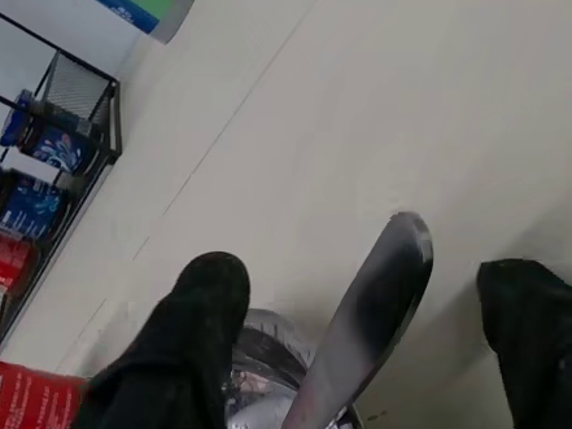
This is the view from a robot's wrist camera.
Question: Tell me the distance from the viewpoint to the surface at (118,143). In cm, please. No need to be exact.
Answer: about 46 cm

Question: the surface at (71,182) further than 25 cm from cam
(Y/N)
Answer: Y

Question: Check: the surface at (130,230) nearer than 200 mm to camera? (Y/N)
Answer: N

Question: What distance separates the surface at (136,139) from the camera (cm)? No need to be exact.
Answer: about 43 cm

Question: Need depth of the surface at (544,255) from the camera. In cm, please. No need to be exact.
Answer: about 10 cm

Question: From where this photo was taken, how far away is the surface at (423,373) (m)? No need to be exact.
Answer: about 0.11 m

